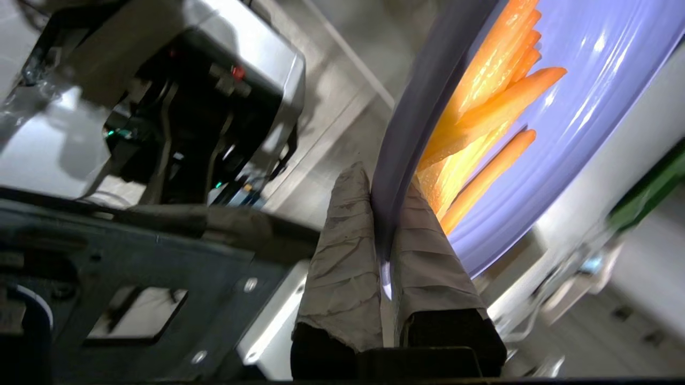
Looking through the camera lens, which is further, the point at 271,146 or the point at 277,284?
the point at 271,146

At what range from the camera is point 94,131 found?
0.699 m

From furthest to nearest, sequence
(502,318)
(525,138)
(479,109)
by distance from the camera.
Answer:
(502,318) → (525,138) → (479,109)

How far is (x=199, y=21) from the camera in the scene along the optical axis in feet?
2.153

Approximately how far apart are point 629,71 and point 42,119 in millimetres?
857

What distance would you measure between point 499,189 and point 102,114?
766 mm

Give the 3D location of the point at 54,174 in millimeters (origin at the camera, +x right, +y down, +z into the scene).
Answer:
(-599, -50, 713)

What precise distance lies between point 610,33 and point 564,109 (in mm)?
41

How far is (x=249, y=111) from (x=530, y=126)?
2.504 feet

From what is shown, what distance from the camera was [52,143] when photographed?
2.216 ft

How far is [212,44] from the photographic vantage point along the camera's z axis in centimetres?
69.9

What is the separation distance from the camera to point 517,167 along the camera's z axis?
20.7 centimetres

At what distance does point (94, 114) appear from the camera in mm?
680

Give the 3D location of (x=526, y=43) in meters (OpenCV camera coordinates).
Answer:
(0.071, -0.060, 0.133)

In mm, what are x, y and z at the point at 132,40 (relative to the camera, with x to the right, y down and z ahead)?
(-380, -285, 620)

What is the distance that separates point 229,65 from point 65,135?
0.351m

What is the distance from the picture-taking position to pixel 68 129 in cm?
67.5

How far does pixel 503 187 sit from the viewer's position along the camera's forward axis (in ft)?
0.696

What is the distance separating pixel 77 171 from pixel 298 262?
0.654 meters

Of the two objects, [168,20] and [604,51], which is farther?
[168,20]

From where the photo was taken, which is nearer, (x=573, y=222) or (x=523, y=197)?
(x=523, y=197)

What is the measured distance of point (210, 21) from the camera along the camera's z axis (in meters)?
0.666

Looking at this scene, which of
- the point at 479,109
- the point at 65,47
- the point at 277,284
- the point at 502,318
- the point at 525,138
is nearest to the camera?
the point at 479,109
